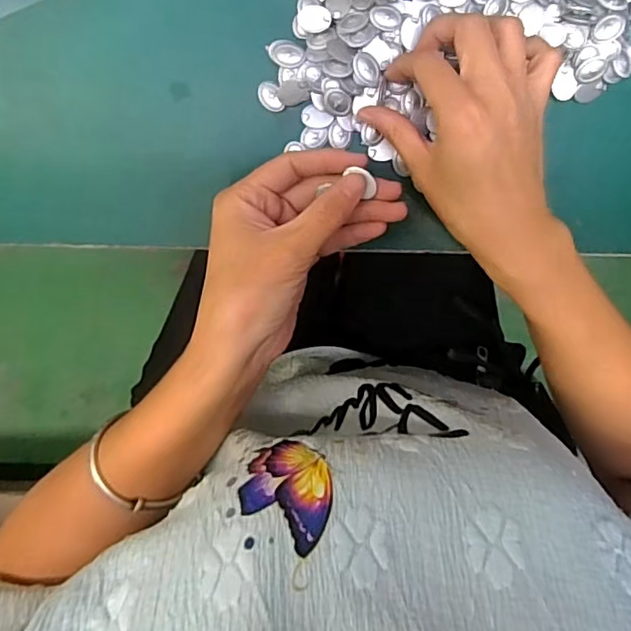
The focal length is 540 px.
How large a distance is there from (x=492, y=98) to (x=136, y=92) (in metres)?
0.206

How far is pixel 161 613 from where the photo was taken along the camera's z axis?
0.688 ft

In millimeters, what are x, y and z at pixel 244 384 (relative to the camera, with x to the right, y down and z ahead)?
(-35, 30, 286)

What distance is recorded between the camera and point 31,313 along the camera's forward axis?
115.1 centimetres

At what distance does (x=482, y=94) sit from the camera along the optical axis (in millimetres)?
244

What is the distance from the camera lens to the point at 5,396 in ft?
3.958

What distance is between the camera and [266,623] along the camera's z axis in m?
0.199

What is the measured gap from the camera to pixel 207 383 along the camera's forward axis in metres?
0.272

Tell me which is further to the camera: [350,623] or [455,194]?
[455,194]

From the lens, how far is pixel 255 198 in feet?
0.885

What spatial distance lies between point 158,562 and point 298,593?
5.6cm

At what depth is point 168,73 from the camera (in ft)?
0.992

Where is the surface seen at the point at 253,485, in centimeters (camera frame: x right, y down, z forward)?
(-2.3, 6.2, 23.2)

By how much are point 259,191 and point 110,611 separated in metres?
0.179

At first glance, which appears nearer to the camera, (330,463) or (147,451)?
(330,463)

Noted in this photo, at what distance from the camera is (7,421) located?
122.7 cm

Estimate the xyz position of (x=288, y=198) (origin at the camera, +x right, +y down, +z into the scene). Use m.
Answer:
(-0.014, -0.066, 0.284)

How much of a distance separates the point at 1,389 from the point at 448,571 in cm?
120.5

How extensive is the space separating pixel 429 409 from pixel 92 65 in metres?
0.268

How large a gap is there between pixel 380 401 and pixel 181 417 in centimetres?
10.3

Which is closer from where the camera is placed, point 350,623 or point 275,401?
point 350,623

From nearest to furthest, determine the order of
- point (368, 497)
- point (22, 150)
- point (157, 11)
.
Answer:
1. point (368, 497)
2. point (157, 11)
3. point (22, 150)

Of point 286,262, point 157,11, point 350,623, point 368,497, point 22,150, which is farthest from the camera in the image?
point 22,150
